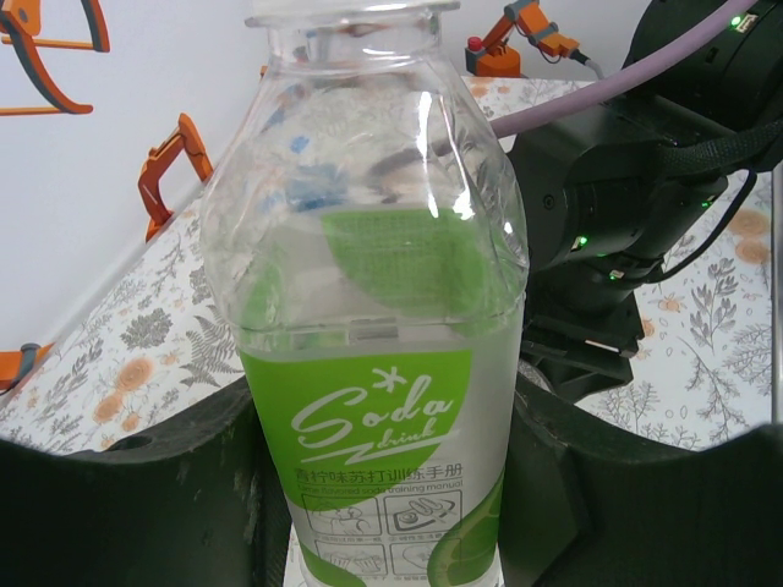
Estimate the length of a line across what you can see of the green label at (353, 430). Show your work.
Real span: about 3.5 cm
Endpoints: (265, 431), (454, 430)
Span in the image = sqrt((454 - 265)^2 + (431 - 430)^2) = 189 px
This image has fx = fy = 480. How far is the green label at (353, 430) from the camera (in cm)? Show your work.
Depth = focal length * real span / span in the image = 480 * 3.5 / 189 = 8.9 cm
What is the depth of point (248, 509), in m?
0.092
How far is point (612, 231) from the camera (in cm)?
21.6
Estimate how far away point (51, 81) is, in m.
0.542
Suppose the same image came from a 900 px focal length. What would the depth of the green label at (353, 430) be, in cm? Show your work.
Depth = focal length * real span / span in the image = 900 * 3.5 / 189 = 16.7 cm
